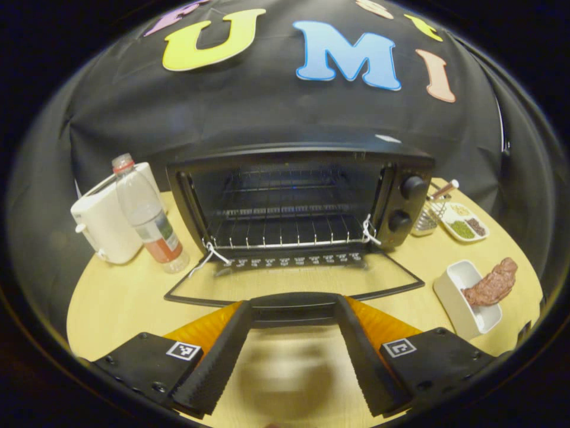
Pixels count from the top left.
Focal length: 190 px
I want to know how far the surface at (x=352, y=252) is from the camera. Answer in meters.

Roughly 0.305 m from the viewpoint.

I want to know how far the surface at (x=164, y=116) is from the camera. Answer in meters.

Roughly 0.417 m from the viewpoint.

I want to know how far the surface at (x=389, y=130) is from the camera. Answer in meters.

Roughly 0.494 m from the viewpoint.

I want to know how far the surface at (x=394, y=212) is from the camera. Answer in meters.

Roughly 0.236 m from the viewpoint.

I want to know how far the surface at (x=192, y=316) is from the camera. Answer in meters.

Roughly 0.218 m from the viewpoint.

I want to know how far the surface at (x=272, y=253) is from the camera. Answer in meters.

Roughly 0.314 m from the viewpoint.

